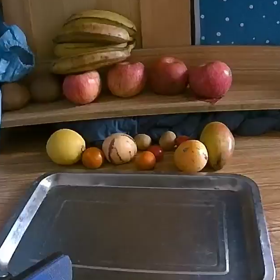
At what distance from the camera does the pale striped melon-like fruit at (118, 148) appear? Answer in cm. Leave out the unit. 49.5
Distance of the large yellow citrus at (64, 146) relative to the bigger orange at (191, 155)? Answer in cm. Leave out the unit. 19.0
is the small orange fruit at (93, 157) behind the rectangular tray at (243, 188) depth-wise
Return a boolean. True
